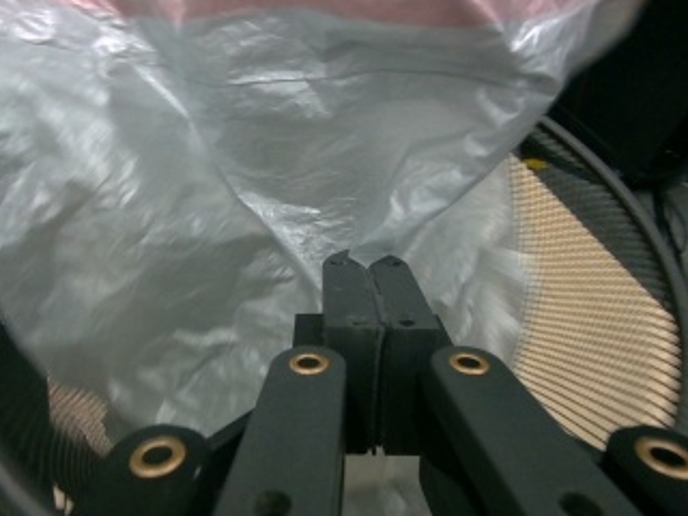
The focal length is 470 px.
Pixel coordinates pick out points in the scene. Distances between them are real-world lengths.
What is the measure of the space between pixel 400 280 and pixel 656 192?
1994 millimetres

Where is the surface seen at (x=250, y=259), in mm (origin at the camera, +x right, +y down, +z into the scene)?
(-30, 0, 150)

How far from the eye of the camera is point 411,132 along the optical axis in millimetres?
129

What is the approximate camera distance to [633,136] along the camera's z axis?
1.605 meters

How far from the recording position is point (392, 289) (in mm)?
94

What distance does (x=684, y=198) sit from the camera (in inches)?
69.91

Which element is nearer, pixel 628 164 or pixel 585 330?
pixel 585 330

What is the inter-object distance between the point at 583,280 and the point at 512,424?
535mm

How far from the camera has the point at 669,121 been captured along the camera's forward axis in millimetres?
1516

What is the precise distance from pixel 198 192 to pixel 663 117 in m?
1.778

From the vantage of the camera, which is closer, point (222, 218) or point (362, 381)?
point (362, 381)

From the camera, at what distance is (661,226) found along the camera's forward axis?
1648mm

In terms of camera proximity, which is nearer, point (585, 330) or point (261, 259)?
point (261, 259)

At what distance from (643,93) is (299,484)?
1.822 meters

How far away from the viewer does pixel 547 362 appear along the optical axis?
1.493 feet

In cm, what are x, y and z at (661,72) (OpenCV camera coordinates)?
(95.1, -56.0, 144.6)

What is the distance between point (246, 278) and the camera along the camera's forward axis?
0.492 feet

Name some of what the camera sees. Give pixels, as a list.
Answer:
- bag (134, 194)
